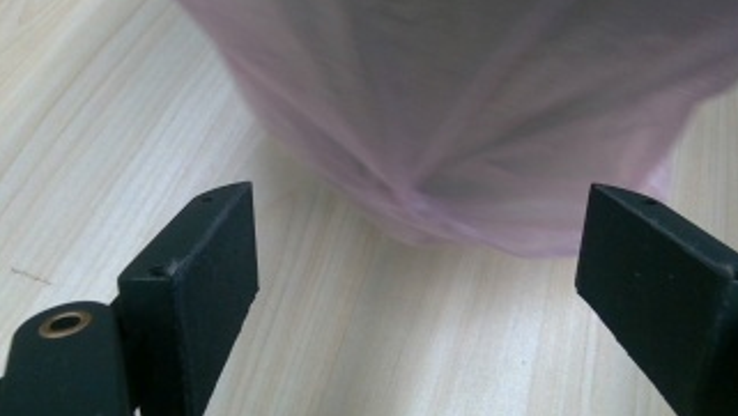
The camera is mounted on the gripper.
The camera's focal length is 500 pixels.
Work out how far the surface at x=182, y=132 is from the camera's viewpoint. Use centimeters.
26 centimeters

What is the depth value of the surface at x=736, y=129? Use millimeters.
281 millimeters

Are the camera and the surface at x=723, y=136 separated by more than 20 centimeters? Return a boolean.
true

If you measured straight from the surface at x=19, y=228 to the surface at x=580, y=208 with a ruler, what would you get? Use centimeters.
25 centimeters

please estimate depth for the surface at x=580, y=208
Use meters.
0.21 meters

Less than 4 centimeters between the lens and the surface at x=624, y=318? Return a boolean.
false

